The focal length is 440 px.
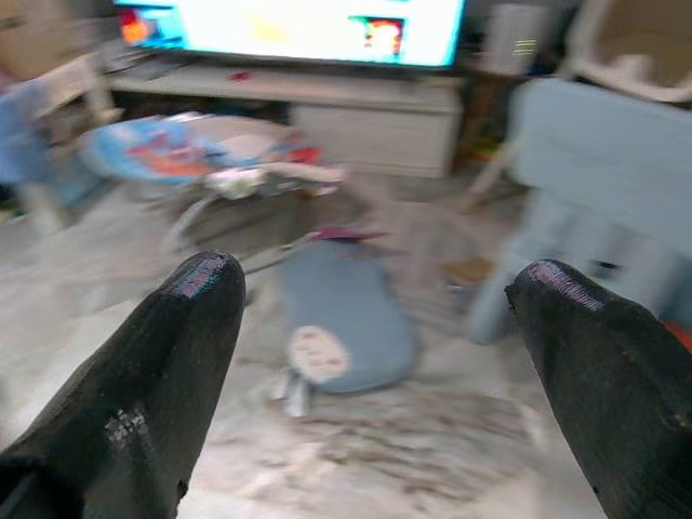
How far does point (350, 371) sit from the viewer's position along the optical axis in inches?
35.62

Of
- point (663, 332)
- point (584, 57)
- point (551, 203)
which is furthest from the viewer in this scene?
point (584, 57)

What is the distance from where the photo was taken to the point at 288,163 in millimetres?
1130

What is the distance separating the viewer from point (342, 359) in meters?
0.920

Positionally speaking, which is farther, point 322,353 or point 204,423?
point 322,353

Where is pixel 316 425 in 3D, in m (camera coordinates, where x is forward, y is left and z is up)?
(0.887, 0.061, -0.344)

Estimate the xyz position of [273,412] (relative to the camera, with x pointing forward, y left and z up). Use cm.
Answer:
(90.6, 15.2, -32.5)

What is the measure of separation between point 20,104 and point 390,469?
1.252 metres

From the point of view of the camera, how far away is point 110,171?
0.952 m

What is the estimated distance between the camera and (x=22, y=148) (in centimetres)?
113.3

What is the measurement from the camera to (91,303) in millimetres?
1108

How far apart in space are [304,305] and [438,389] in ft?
1.163

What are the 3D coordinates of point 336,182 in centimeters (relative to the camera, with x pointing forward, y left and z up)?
(120.9, 2.7, 20.2)

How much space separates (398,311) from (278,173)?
45.8 cm

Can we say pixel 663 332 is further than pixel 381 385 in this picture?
No

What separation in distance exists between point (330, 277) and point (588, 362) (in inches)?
40.37

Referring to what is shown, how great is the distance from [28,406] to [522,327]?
42.99 inches

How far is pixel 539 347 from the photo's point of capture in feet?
0.301

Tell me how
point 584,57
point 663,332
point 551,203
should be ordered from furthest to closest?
point 584,57 > point 551,203 > point 663,332

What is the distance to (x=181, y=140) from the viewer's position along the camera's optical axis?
122.3 cm

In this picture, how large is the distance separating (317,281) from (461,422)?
0.454 metres

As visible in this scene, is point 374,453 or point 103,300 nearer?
point 374,453

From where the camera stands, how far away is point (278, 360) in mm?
996
